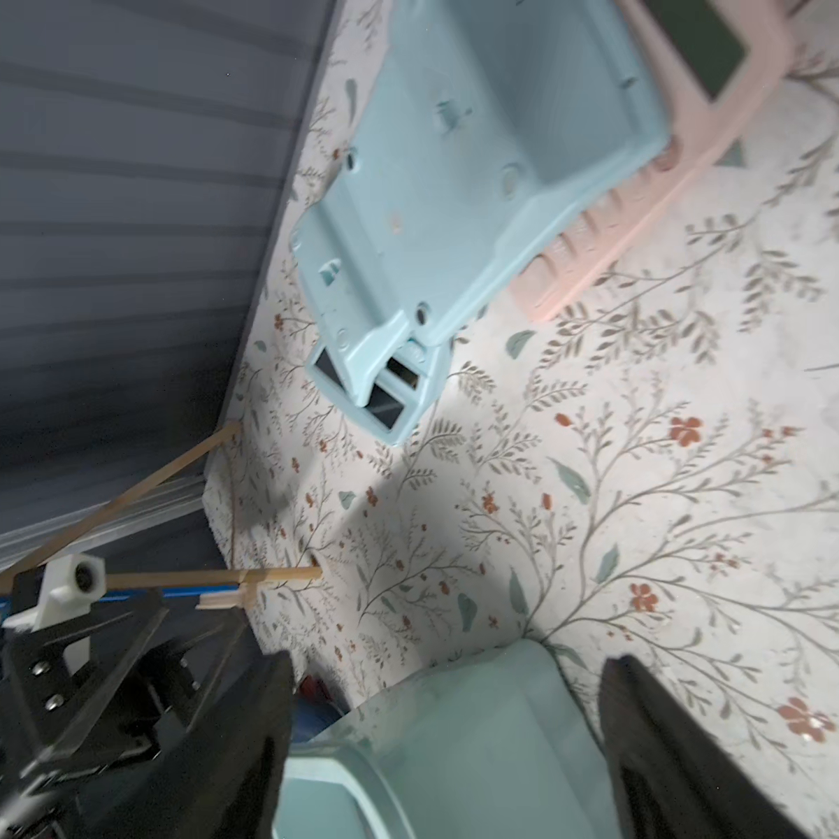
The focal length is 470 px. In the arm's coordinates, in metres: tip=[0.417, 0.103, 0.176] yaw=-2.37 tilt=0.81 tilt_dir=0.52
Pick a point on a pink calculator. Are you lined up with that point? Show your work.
Pink calculator: pixel (716, 47)
Going straight down, the gripper lands at: (726, 457)
Error right in the picture ~ -0.011 m
Error up in the picture ~ 0.136 m
Picture right, in the arm's axes = (cos(yaw), sin(yaw)) = (cos(-2.37), sin(-2.37)) = (-0.717, -0.697)
Picture up, in the arm's axes = (-sin(yaw), cos(yaw)) = (0.697, -0.717)
Move = error right * picture right + error up * picture up = -0.011 * (-0.717, -0.697) + 0.136 * (0.697, -0.717) = (0.103, -0.090) m
Target = tip + move = (0.417, 0.103) + (0.103, -0.090) = (0.520, 0.013) m
Length of the move = sqrt(0.103**2 + (-0.090)**2) = 0.137 m
Lined up (within 0.02 m)? 0.137 >= 0.02, so no
